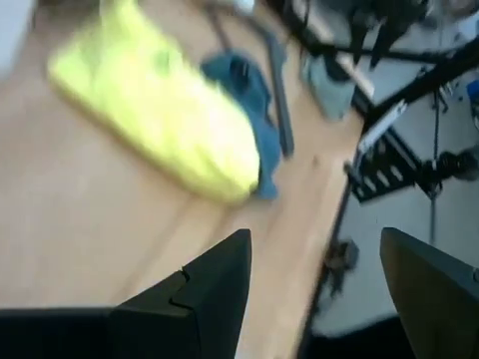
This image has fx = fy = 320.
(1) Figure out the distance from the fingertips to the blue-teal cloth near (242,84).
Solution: 440 millimeters
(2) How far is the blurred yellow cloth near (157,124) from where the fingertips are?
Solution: 323 millimeters
